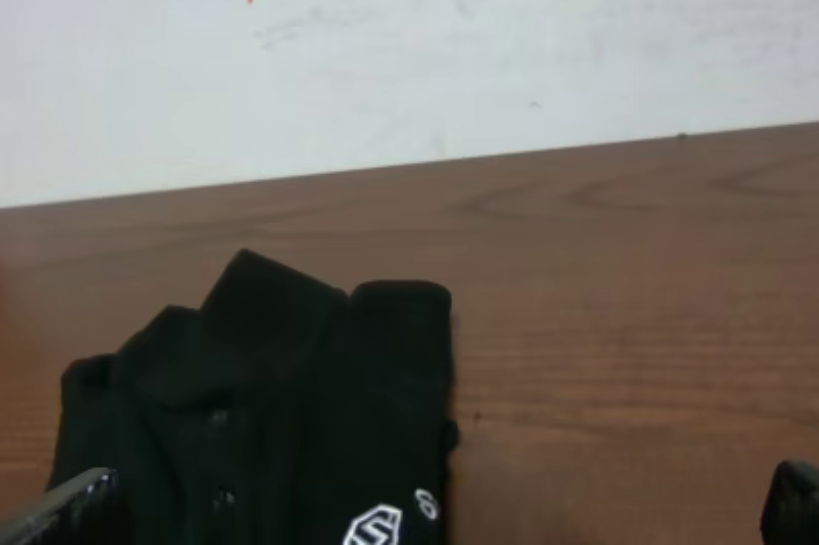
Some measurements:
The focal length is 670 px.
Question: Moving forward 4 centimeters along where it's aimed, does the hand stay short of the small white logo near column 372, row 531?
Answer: Yes

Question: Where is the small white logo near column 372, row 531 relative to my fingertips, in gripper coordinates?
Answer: Left 2.2 centimeters, then down 12.3 centimeters, then forward 10.4 centimeters

